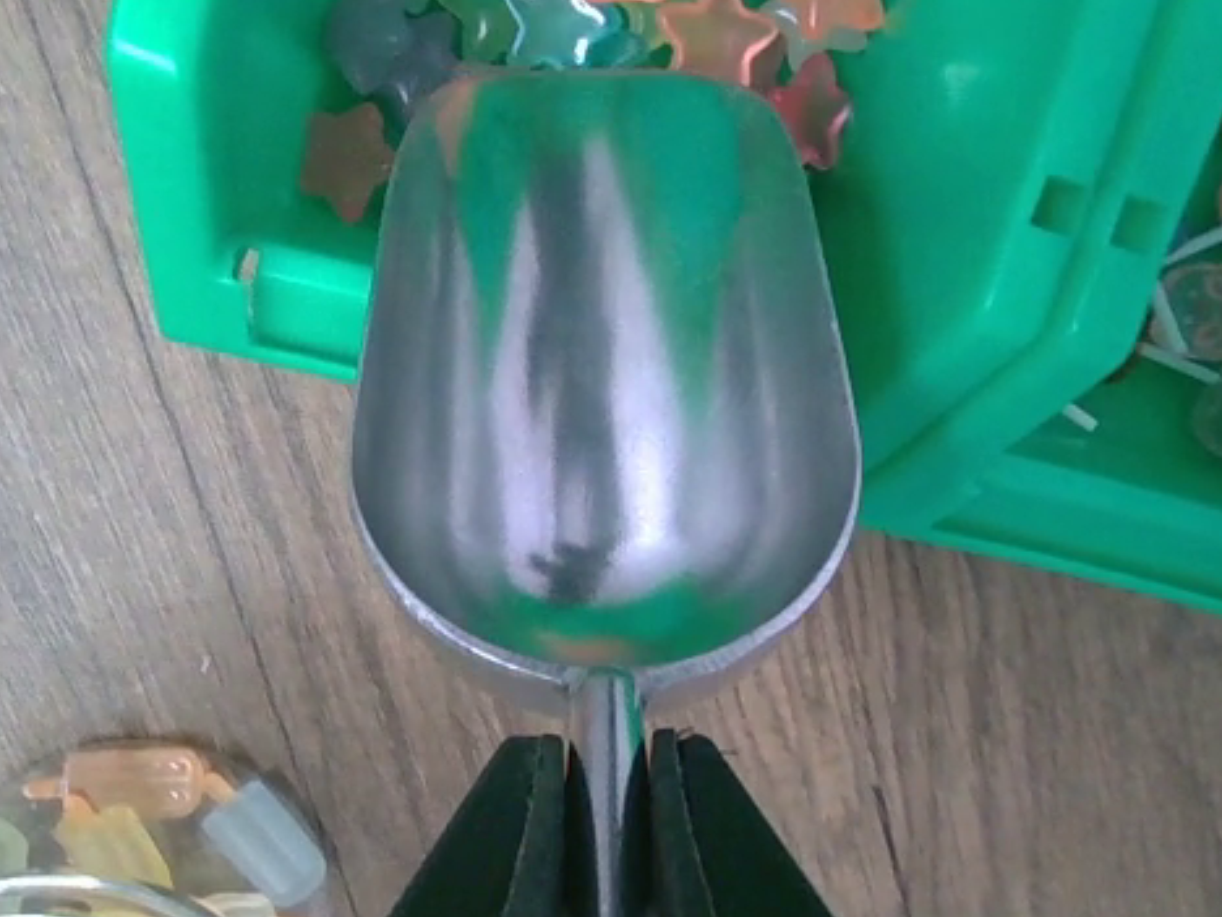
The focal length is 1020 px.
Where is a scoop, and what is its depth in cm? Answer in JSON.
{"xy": [607, 437], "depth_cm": 11.0}
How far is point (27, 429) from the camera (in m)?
0.199
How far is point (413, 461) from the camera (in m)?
0.111
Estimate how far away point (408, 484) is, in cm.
11.0
